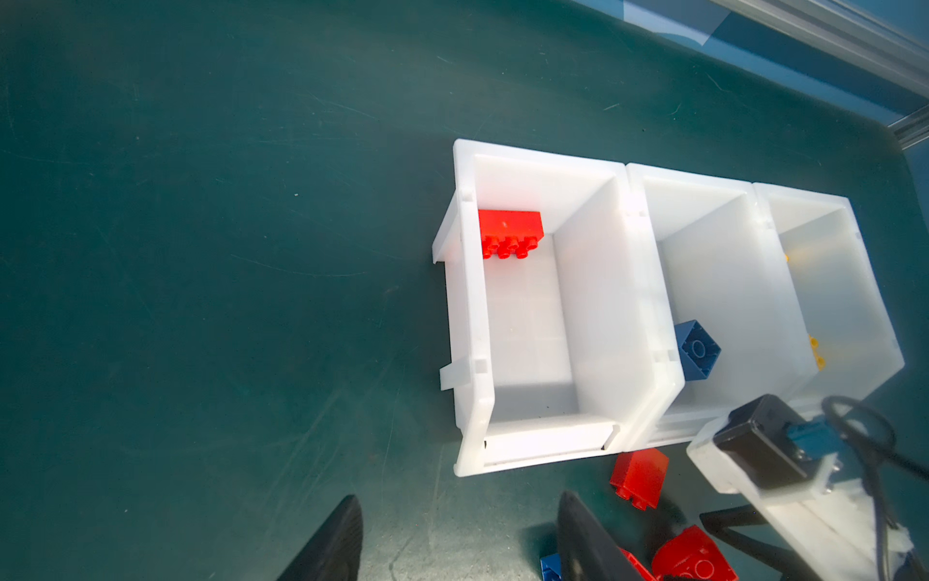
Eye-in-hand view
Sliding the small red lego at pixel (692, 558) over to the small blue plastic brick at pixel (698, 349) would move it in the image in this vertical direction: up.
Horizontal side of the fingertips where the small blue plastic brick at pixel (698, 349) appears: right
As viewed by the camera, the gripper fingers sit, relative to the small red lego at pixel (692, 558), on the left.
